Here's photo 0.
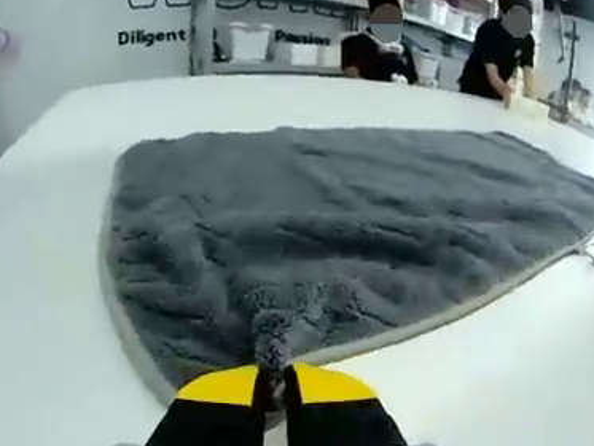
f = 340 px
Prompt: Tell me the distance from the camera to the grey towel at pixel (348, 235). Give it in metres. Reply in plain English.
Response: The grey towel at pixel (348, 235) appears at a camera distance of 0.200 metres.

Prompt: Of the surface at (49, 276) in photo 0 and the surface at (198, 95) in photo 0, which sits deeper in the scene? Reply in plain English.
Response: Of the pair the surface at (49, 276) in photo 0 and the surface at (198, 95) in photo 0, the one farther out is the surface at (198, 95) in photo 0.

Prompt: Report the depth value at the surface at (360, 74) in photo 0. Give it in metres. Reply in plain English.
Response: The z-distance from the camera to the surface at (360, 74) in photo 0 is 1.843 metres.

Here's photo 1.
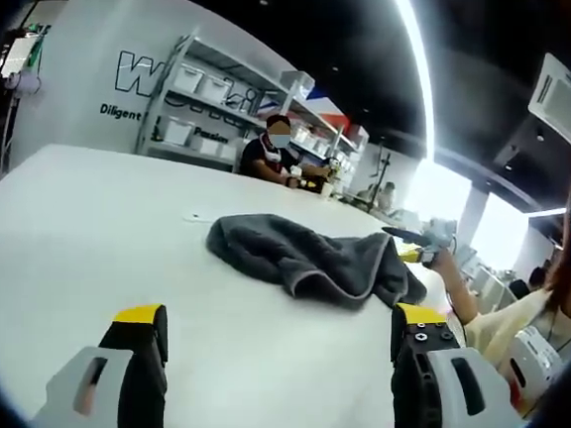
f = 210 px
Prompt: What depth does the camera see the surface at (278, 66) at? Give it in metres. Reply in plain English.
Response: From the lens, the surface at (278, 66) is about 2.773 metres away.

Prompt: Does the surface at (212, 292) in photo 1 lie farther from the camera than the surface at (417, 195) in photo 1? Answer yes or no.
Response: no

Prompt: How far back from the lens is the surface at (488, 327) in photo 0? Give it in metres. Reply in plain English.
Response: The depth of the surface at (488, 327) in photo 0 is 0.156 metres.

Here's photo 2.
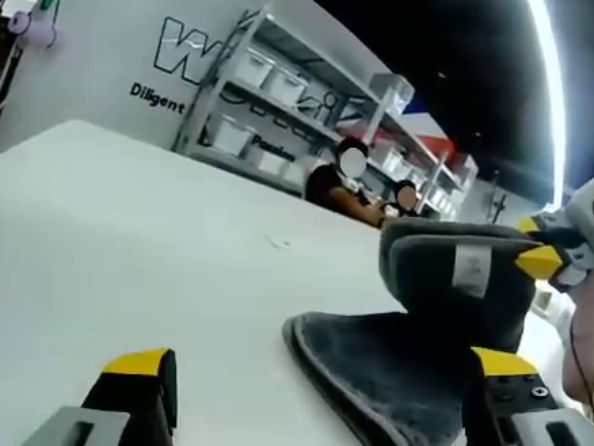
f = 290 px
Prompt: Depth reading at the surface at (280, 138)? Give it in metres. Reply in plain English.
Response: Along the camera's viewing axis, the surface at (280, 138) is 2.924 metres out.

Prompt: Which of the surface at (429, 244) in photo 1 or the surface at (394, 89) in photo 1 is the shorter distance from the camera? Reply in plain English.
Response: Between the surface at (429, 244) in photo 1 and the surface at (394, 89) in photo 1, the one that comes first in depth is the surface at (429, 244) in photo 1.

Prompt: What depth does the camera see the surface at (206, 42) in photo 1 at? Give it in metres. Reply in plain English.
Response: The surface at (206, 42) in photo 1 lies at roughly 1.418 metres from the camera.

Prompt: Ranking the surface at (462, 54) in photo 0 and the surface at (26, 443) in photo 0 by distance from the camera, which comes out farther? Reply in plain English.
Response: Between the surface at (462, 54) in photo 0 and the surface at (26, 443) in photo 0, the greater distance from the camera belongs to the surface at (462, 54) in photo 0.

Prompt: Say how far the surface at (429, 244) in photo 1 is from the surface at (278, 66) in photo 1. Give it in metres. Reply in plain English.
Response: In the real scene, the surface at (429, 244) in photo 1 and the surface at (278, 66) in photo 1 are separated by 3.409 metres, point to point.

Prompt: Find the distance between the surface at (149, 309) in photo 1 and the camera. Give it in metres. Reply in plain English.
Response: In camera coordinates, the surface at (149, 309) in photo 1 has a depth of 0.084 metres.

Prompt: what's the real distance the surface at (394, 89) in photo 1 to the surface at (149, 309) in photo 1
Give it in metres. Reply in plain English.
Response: The segment joining the surface at (394, 89) in photo 1 and the surface at (149, 309) in photo 1 has a length of 3.915 metres.

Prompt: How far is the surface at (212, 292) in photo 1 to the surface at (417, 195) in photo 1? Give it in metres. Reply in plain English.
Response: The vector from the surface at (212, 292) in photo 1 to the surface at (417, 195) in photo 1 has a length of 6.238 metres.

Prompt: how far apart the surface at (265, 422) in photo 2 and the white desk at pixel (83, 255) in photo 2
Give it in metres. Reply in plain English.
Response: The actual distance between the surface at (265, 422) in photo 2 and the white desk at pixel (83, 255) in photo 2 is close to 0.182 metres.

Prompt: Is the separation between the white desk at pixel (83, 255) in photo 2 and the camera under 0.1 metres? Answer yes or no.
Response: no

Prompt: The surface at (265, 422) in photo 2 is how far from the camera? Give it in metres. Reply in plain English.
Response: The estimated depth of the surface at (265, 422) in photo 2 from the camera is 0.129 metres.

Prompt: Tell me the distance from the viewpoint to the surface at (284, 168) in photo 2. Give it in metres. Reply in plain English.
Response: The distance from the camera to the surface at (284, 168) in photo 2 is 2.484 metres.

